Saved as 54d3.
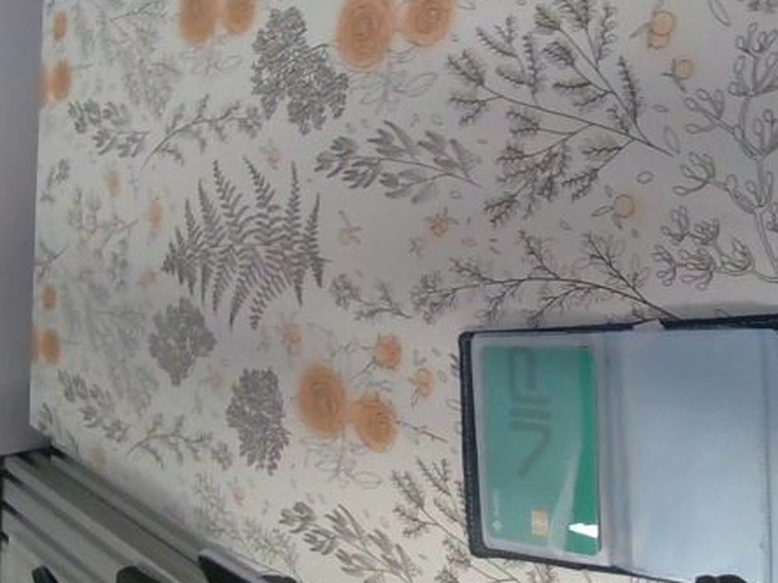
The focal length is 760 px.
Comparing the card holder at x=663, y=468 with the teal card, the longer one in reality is the card holder.
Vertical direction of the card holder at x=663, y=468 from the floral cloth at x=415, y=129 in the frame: down
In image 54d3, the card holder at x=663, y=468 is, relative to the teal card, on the right.
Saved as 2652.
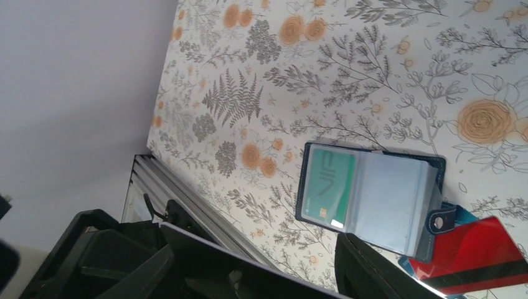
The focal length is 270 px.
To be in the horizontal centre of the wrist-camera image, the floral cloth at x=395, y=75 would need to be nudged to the left.
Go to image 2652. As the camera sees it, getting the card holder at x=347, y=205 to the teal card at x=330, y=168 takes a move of 0.015 m to the left, 0.041 m up and 0.014 m forward.
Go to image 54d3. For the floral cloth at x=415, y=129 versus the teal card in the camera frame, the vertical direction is up.
